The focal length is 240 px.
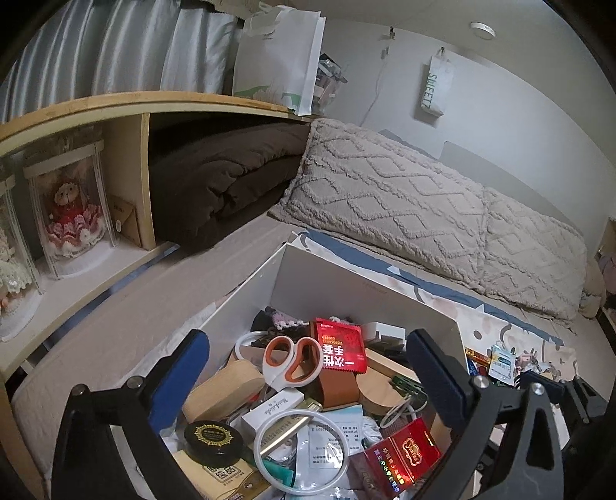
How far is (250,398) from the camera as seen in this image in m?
0.190

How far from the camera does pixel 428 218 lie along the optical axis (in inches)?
23.81

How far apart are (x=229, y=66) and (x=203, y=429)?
3.149 feet

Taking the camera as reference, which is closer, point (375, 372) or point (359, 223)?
point (375, 372)

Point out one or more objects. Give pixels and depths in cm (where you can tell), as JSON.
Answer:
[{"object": "white box", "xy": [369, 296], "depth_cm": 29.4}, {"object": "folded brown blanket", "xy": [227, 180], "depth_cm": 39.2}, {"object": "black round tin", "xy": [213, 442], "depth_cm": 13.0}, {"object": "wooden shelf", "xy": [126, 111]}, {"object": "red packet", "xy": [341, 348], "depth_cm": 24.7}, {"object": "beige quilted pillow", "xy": [415, 208], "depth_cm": 60.8}]

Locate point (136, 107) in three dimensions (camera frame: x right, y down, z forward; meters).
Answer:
(-0.239, -0.222, 0.214)

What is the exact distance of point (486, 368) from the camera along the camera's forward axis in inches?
12.52

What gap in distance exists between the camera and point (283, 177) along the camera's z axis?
608mm

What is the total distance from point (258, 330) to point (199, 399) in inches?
5.45

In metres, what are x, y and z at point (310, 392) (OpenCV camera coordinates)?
(0.006, 0.126, 0.210)

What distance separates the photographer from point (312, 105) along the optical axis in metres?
0.677

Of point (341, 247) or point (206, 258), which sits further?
point (341, 247)

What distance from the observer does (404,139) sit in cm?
96.1

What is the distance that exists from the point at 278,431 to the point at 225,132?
57.9cm

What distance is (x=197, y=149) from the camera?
15.48 inches

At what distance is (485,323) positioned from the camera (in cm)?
40.9

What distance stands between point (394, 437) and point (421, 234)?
56.2cm

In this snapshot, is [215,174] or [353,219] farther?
[353,219]
